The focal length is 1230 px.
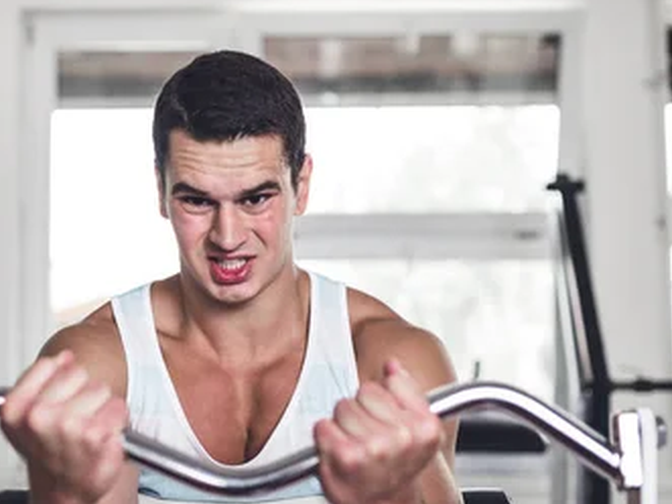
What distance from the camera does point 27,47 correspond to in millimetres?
3850

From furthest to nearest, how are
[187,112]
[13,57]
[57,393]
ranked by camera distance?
[13,57]
[187,112]
[57,393]

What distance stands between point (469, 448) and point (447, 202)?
3.28 ft

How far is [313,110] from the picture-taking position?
3.93 m

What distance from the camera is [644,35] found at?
3.88 metres

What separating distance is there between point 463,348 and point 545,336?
0.26 m

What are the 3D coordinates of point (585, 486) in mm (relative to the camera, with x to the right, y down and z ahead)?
(626, 591, 3149)

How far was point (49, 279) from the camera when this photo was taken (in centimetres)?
383

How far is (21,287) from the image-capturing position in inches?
149

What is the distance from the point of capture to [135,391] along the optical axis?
1.55 m

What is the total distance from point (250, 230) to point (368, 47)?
2.44 metres

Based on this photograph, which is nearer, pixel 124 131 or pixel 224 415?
pixel 224 415

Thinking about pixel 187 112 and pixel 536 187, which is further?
pixel 536 187

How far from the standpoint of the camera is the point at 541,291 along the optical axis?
13.0 ft

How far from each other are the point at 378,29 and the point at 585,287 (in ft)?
3.84

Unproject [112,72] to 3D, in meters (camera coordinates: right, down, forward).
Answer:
(-0.71, -0.58, 3.93)

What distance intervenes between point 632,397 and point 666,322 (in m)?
0.25

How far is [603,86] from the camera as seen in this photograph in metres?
3.87

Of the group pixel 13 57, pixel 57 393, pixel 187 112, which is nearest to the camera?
pixel 57 393

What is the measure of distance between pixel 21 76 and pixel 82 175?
0.36 meters

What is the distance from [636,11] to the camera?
3.89 metres

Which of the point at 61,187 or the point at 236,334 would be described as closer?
the point at 236,334

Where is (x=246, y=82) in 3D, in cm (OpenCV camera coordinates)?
(-12, -22, 160)
